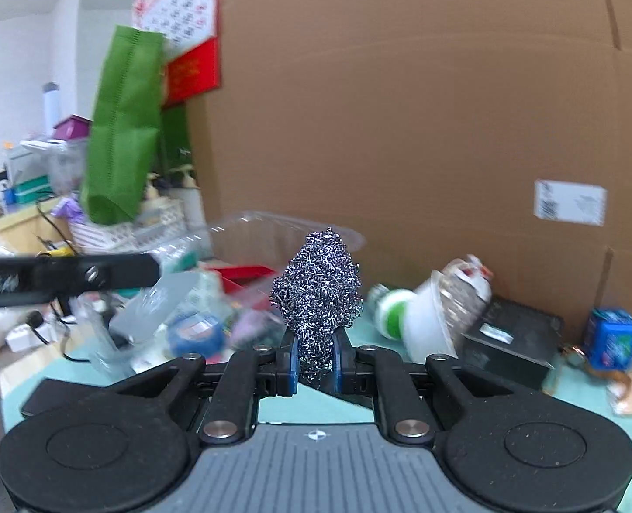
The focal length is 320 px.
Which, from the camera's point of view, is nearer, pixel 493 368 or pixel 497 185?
pixel 493 368

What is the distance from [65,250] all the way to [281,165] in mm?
557

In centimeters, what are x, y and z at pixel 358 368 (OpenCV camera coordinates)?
(1.3, 3.4, 9.5)

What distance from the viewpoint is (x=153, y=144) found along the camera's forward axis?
21.29 inches

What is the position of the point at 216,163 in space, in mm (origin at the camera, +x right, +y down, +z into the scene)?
(-179, -167, 553)

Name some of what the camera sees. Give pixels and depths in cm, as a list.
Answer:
- wall calendar (176, 10): 46.8 cm
- large cardboard box (417, 147): 34.5 cm
- grey steel-wool scourer (316, 287): 14.7 cm

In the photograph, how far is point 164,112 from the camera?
2.022ft

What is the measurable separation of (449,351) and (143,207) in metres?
0.63

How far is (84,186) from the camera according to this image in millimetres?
488

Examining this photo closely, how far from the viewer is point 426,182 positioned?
1.166 ft

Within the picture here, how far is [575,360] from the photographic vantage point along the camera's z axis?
10.89 inches

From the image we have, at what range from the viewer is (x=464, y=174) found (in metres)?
0.33

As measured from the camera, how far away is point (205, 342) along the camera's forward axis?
283mm

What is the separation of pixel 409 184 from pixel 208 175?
383 mm

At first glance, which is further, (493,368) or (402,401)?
(493,368)

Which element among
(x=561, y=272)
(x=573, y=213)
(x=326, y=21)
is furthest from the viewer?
(x=326, y=21)

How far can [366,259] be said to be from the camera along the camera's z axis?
1.453ft

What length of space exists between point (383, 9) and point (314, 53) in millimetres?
110
